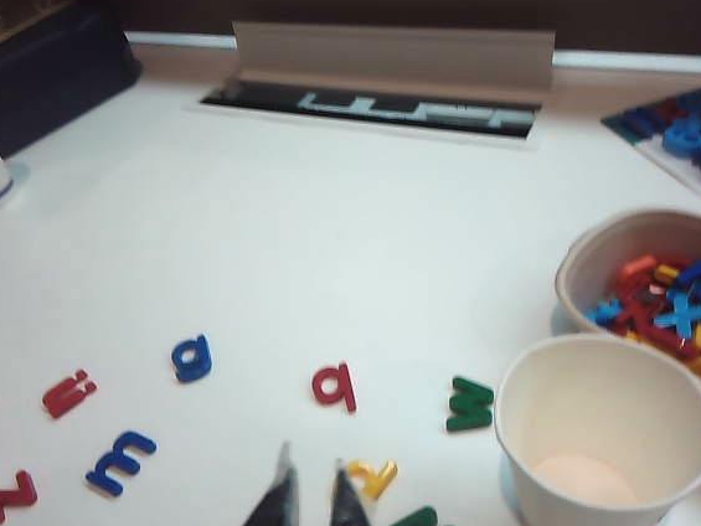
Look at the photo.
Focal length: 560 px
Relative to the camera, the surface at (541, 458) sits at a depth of 0.27 m.
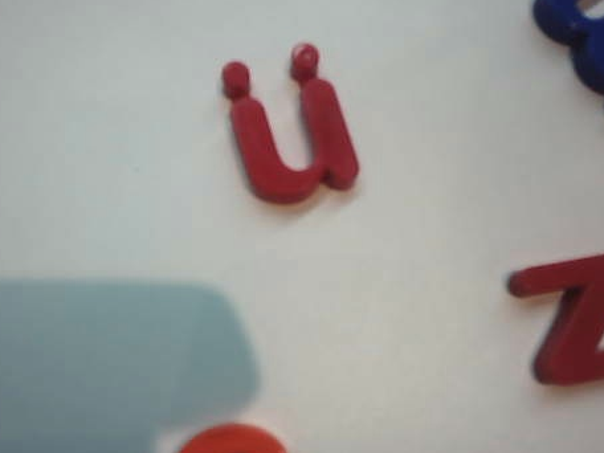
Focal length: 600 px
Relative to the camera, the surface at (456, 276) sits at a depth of 0.12 m.
